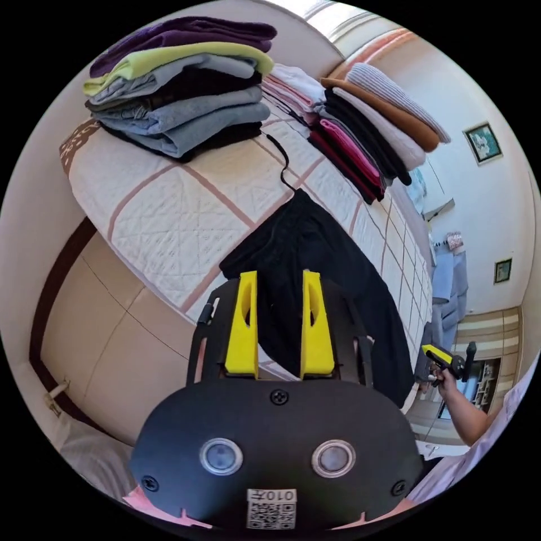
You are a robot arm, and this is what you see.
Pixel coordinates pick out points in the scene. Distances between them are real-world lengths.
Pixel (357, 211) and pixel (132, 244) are 62.1 centimeters apart.
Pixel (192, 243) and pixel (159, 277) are 8.5 centimeters apart.
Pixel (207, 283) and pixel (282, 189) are 26.2 centimeters apart.
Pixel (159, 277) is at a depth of 22.9 centimeters.
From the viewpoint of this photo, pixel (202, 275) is 23.9 centimeters away.
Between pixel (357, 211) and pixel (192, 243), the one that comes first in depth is pixel (192, 243).
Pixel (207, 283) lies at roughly 24.2 centimeters from the camera.
